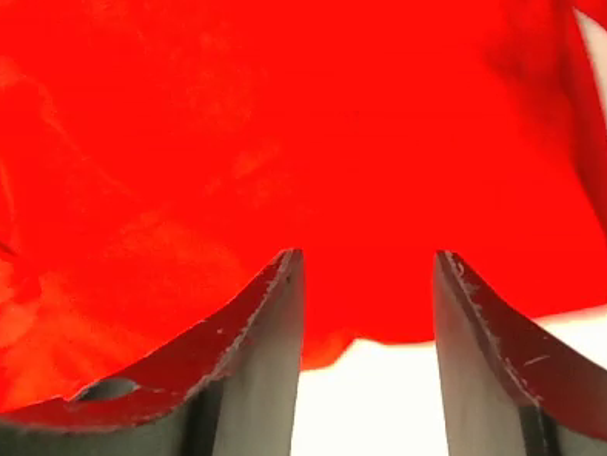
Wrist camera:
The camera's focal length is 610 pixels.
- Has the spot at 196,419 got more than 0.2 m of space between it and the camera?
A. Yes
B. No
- B.
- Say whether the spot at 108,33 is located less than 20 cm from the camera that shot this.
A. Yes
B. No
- B.
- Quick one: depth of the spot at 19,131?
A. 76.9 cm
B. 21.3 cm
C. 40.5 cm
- C.
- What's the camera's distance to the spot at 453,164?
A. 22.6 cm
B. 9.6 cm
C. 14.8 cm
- A.
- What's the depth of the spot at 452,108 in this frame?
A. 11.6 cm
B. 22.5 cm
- B.
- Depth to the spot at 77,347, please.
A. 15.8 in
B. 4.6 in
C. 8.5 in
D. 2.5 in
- A.
